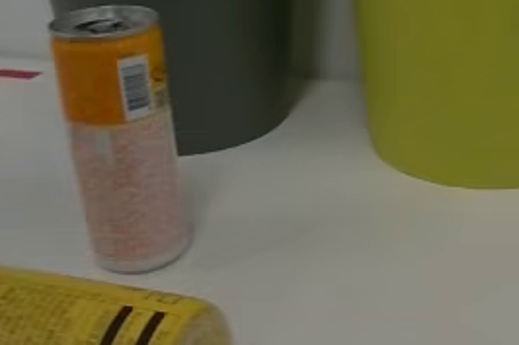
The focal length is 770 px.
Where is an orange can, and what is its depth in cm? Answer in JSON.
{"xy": [114, 84], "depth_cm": 36.3}
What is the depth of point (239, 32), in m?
0.518
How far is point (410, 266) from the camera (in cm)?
41.6
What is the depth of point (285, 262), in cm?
42.2
